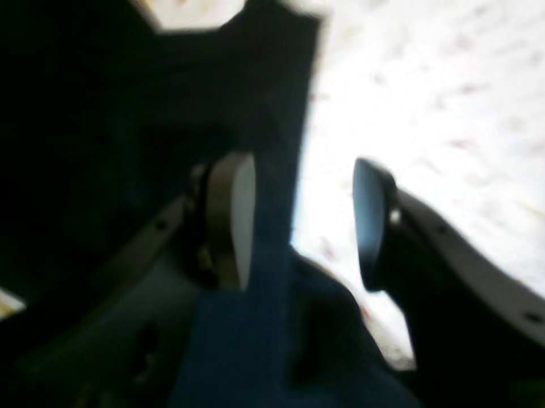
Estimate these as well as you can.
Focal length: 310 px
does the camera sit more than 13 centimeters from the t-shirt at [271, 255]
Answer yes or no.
yes
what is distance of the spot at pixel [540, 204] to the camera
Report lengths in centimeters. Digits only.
21.4
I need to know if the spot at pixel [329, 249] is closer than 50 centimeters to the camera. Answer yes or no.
yes
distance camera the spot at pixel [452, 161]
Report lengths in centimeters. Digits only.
19.9
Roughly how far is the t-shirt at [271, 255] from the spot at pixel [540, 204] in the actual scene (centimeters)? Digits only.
20.3
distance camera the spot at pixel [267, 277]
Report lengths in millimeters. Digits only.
201
